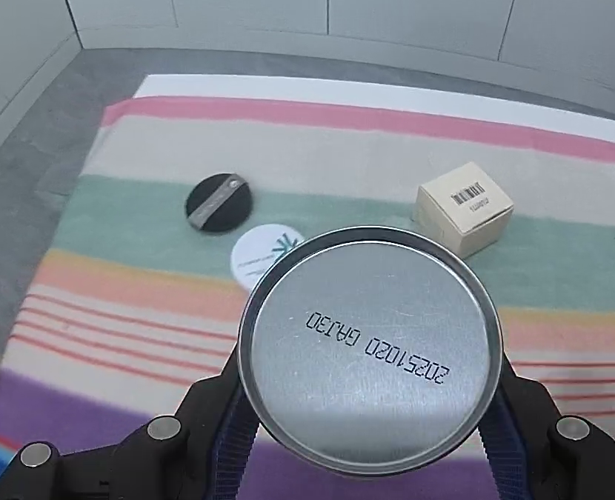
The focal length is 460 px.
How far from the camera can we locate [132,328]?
1.019 ft

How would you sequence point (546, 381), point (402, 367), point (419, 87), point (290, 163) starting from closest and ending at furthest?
point (402, 367)
point (546, 381)
point (290, 163)
point (419, 87)

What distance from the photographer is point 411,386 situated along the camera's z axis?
88 mm

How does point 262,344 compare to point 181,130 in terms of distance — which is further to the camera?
point 181,130

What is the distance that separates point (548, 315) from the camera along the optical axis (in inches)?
11.68

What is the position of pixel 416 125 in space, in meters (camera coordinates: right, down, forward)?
(0.100, -0.116, 0.406)

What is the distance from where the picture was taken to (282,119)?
41.8 centimetres

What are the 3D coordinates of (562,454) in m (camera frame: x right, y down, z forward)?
(0.042, 0.036, 0.064)

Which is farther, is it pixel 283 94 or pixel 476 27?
pixel 476 27

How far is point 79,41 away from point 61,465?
167.6 centimetres

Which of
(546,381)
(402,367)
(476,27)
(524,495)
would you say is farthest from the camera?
(476,27)

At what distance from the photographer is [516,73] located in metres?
1.089

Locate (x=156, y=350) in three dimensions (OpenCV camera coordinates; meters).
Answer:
(-0.106, 0.070, 0.301)

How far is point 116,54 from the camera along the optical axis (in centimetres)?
131.9

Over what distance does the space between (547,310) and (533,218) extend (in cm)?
8.5

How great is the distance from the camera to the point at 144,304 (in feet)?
1.050

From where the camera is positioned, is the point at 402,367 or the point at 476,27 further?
the point at 476,27

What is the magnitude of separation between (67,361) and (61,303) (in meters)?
0.048

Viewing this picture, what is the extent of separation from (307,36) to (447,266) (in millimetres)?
1228

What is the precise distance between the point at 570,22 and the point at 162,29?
117.3 cm

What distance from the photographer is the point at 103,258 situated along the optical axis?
1.123 feet

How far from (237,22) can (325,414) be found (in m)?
1.306

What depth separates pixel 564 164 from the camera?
375mm
